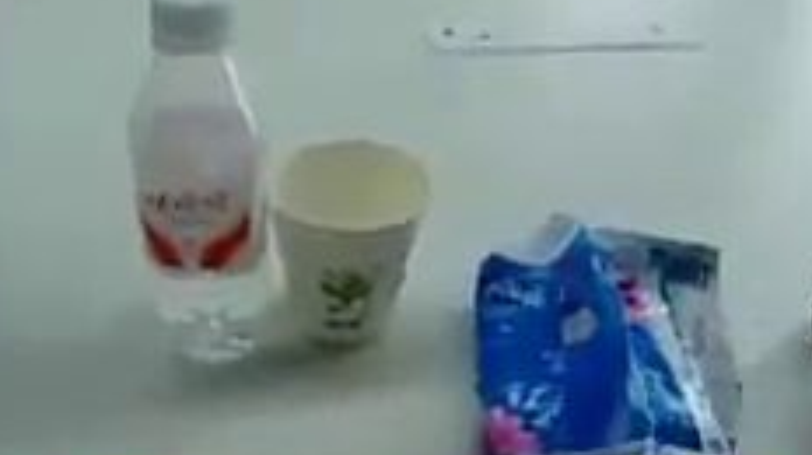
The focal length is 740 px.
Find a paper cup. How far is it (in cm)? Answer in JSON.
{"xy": [348, 201], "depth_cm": 34.1}
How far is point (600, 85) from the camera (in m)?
0.611
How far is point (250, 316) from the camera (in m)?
0.322
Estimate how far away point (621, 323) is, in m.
0.321
